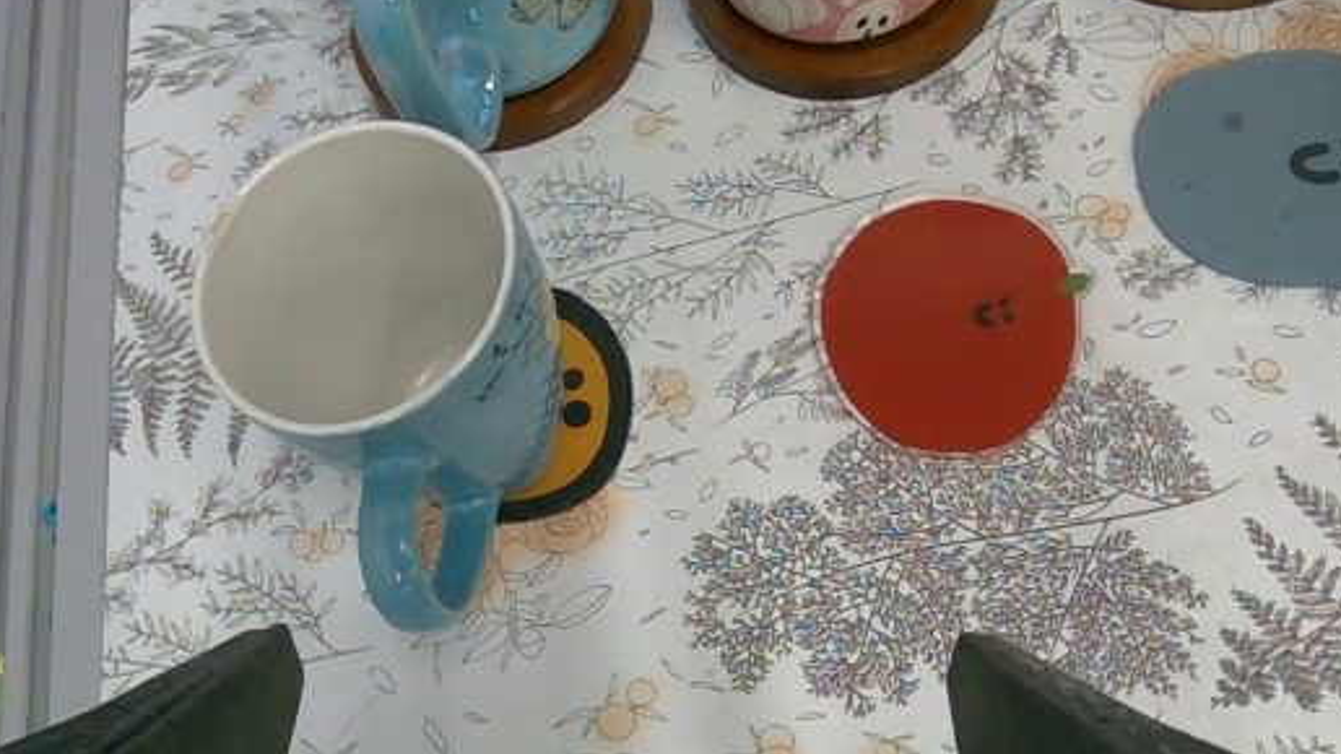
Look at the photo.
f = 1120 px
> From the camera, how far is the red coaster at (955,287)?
34.7 cm.
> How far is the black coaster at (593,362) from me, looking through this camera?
36.1 cm.
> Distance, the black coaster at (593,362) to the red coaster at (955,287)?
11.6 cm.
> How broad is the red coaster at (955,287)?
7.8 cm.
